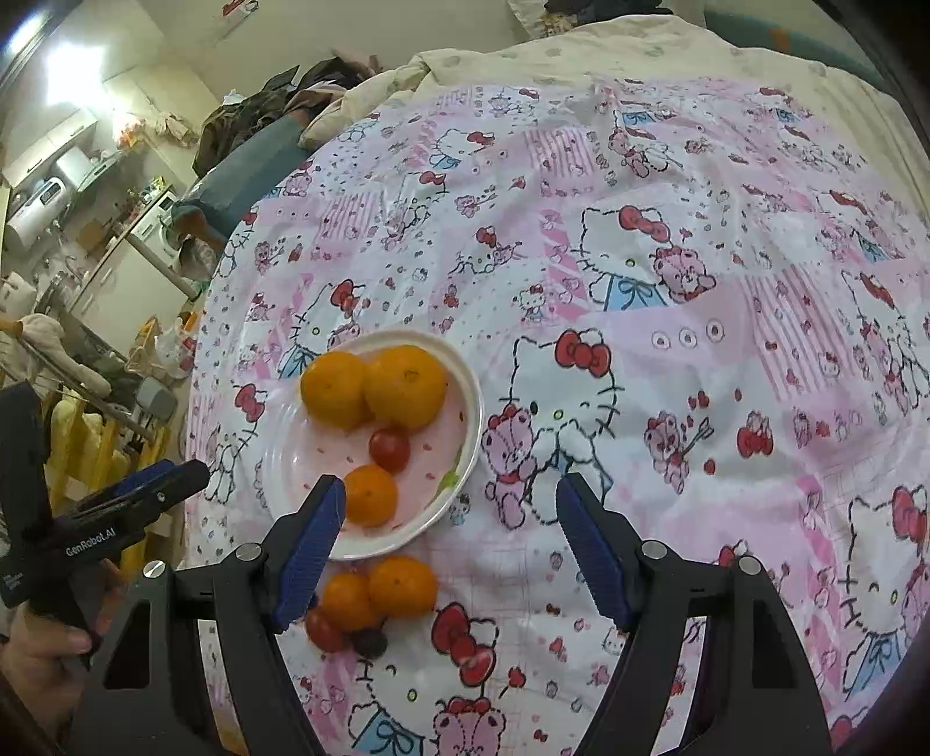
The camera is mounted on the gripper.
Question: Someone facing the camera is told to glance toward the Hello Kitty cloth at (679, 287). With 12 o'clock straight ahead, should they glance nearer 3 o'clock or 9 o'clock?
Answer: 9 o'clock

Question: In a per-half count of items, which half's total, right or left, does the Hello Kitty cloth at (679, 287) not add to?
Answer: left

